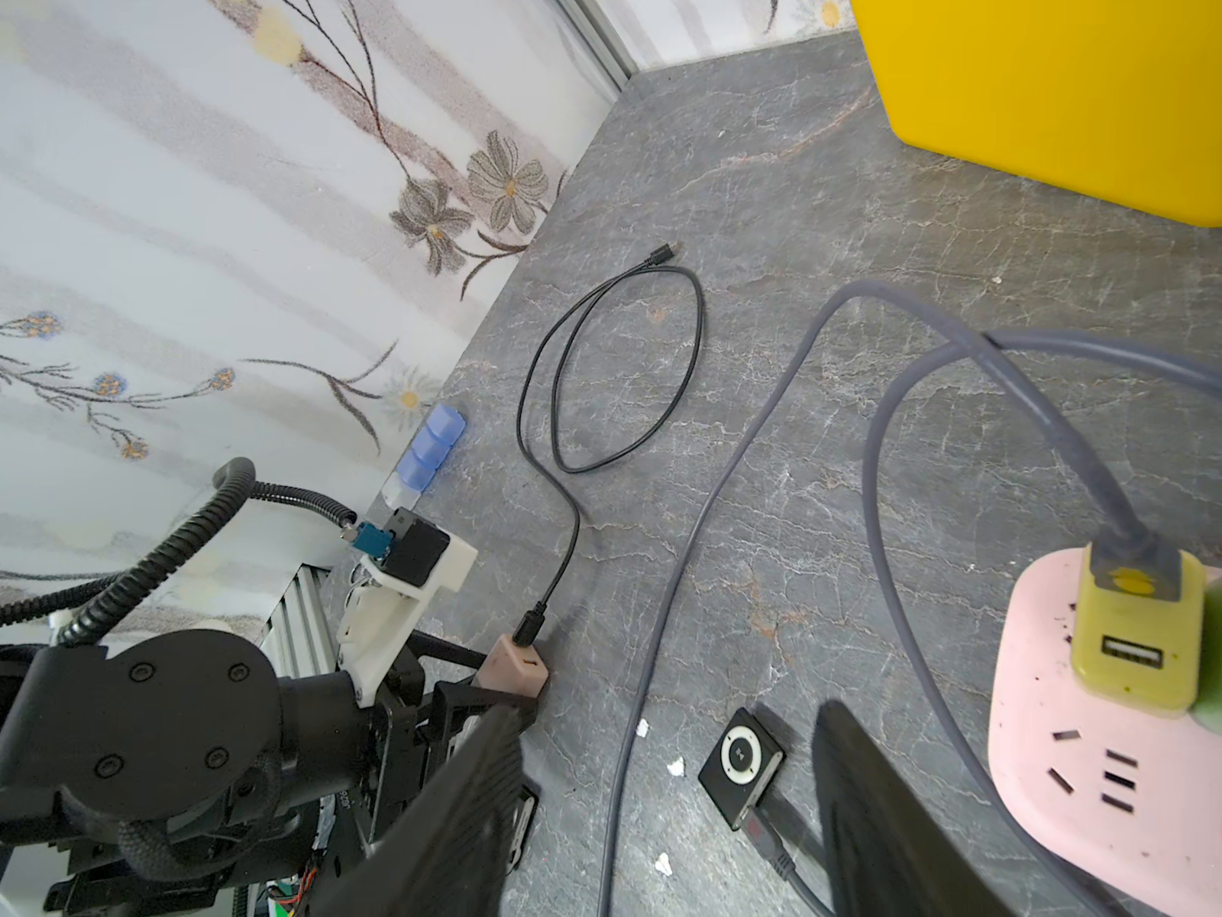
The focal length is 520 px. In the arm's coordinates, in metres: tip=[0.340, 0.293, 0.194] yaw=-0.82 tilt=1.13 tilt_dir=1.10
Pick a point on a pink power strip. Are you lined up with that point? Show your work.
Pink power strip: at (1103, 792)
Where the gripper would land if lowered vertically: (903, 768)
Error right in the image ≈ 0.065 m
Error up in the image ≈ -0.007 m
Image right, in the arm's axes = (cos(yaw), sin(yaw)) = (cos(-0.82), sin(-0.82)) = (0.682, -0.731)
Image up, in the arm's axes = (-sin(yaw), cos(yaw)) = (0.731, 0.682)
Move = error right × image right + error up × image up = 0.065 × (0.682, -0.731) + (-0.007) × (0.731, 0.682) = (0.039, -0.052) m
New position = tip + move = (0.340, 0.293) + (0.039, -0.052) = (0.379, 0.241) m
Length of the move = √(0.039² + (-0.052)²) = 0.065 m
Lined up (within 0.02 m)? 0.065 ≥ 0.02, so no
